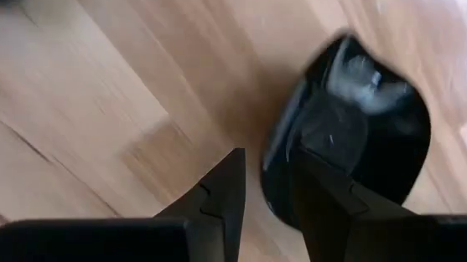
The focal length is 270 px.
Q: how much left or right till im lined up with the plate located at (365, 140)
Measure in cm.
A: Right 4.6 cm
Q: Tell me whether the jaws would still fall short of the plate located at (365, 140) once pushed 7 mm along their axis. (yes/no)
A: Yes
